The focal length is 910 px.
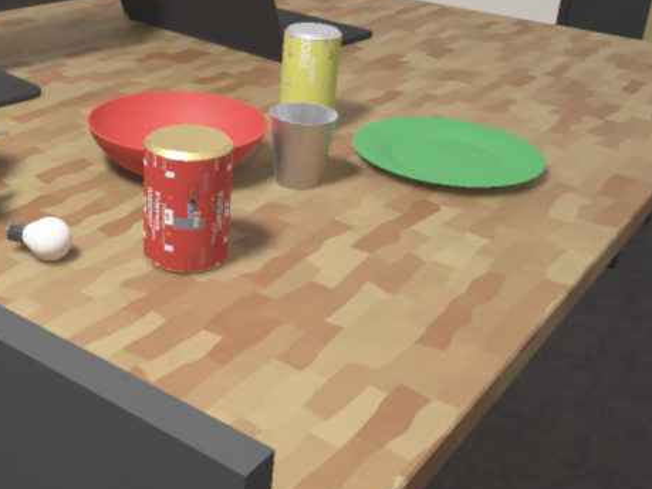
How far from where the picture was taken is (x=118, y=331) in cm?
67.2

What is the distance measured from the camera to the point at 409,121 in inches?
43.92

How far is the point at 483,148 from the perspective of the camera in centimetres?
107.9

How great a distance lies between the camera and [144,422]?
36.7 centimetres

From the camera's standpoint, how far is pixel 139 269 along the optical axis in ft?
2.49

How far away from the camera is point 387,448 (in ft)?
1.93

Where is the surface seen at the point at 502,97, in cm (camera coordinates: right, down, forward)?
(24.0, -20.2, 127.6)

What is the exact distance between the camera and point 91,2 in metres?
1.61

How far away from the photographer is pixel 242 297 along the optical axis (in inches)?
28.91

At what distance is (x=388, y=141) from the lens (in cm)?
106.4
